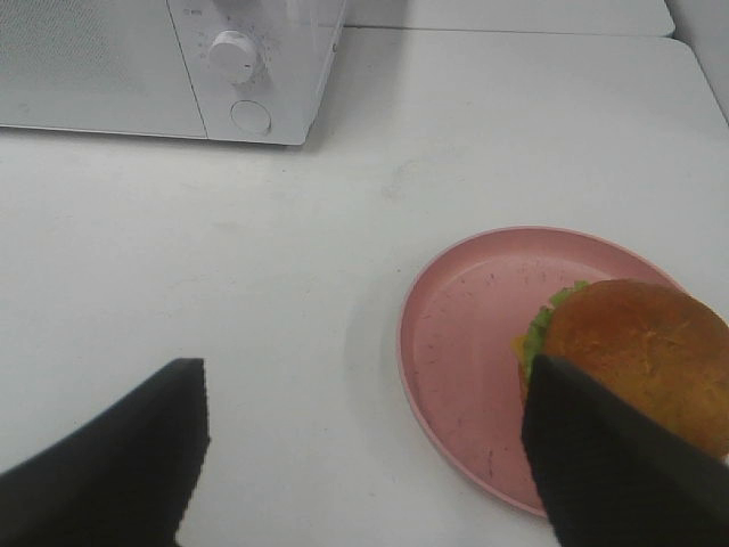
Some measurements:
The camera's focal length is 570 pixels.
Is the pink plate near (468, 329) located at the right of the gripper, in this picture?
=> Yes.
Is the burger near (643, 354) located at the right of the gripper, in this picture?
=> Yes.
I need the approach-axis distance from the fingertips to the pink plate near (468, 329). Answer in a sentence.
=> Measured along the approach axis, the fingertips are short of the pink plate near (468, 329) by 25.7 centimeters.
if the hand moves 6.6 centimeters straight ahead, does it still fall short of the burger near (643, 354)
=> Yes.
